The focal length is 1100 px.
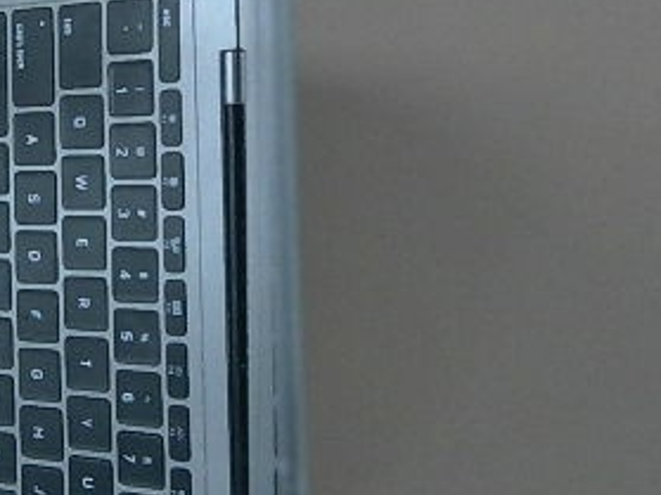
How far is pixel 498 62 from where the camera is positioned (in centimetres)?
42.8

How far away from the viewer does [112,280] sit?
301 millimetres

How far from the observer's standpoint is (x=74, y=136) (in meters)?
0.300

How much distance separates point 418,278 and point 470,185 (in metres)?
0.041

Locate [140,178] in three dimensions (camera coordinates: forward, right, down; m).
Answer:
(0.293, -0.051, -0.018)

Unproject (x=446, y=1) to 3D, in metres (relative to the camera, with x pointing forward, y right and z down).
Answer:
(0.424, 0.044, -0.095)

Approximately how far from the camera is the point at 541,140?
432 millimetres

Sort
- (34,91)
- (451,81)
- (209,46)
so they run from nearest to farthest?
(209,46), (34,91), (451,81)

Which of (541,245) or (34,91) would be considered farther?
(541,245)

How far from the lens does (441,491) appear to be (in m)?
0.443

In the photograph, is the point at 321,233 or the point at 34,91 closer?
the point at 34,91

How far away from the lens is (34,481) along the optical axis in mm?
322

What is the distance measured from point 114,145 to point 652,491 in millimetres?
268

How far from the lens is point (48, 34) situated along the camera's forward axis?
0.299m

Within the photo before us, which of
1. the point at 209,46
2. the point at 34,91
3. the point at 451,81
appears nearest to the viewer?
the point at 209,46

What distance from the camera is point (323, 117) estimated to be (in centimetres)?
42.5

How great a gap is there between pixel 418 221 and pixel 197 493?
17.1cm

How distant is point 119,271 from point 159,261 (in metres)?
0.014

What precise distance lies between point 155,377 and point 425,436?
16.9 centimetres

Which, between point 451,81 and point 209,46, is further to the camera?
point 451,81

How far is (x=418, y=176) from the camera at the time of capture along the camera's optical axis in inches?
16.93

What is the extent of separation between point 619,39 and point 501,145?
60 mm

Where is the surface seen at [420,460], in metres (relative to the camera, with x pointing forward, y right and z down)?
(0.441, 0.034, 0.083)
